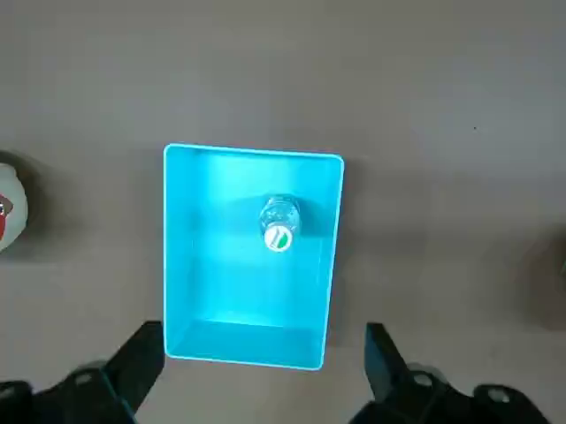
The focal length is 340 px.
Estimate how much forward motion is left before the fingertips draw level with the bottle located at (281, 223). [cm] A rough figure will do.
Approx. 27 cm.
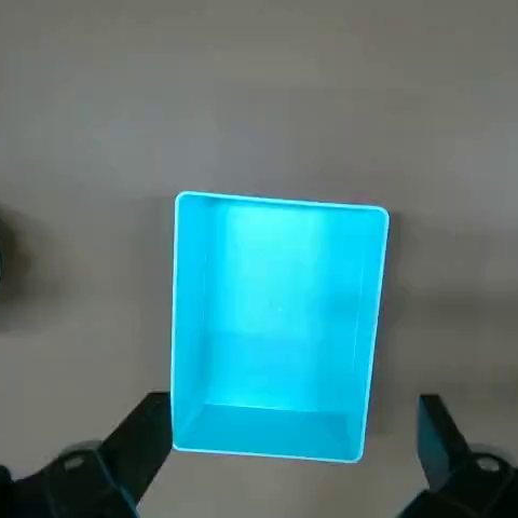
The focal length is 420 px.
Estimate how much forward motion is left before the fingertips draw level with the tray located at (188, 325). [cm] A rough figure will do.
Approx. 37 cm.
